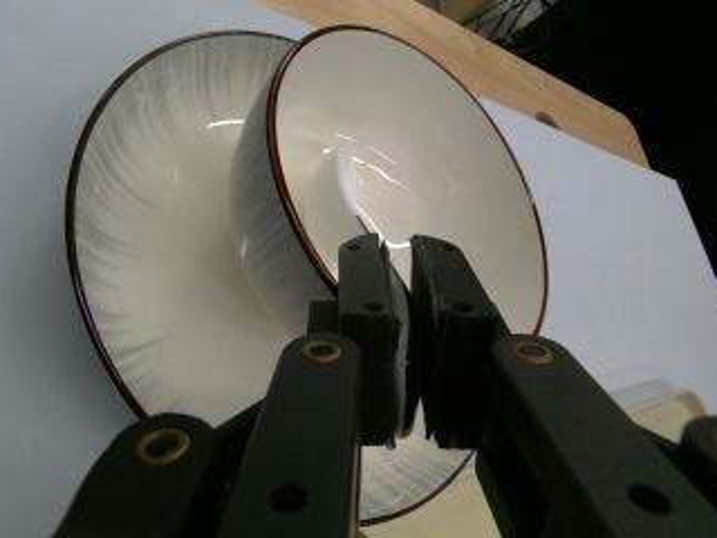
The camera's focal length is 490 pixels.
Find the difference in distance from the camera, the bowl near (399, 169) versus the point at (337, 84).
Answer:
2.8 centimeters.
When you look at this photo, can you tell me which of the two, the point at (666, 193) or the point at (655, 276), is positioned farther away from the camera that took it?
Answer:
The point at (666, 193).
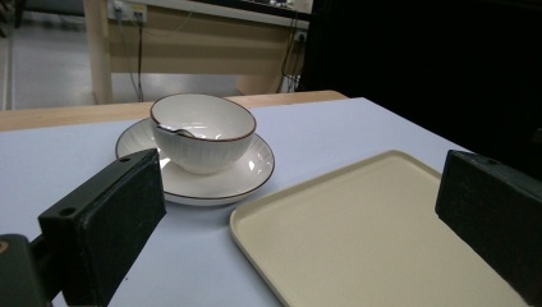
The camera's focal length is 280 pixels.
When you look at this photo, can you tell me which of the two, the point at (523, 111) or the bowl near (203, 131), is positioned farther away from the camera that took it?
Answer:
The point at (523, 111).
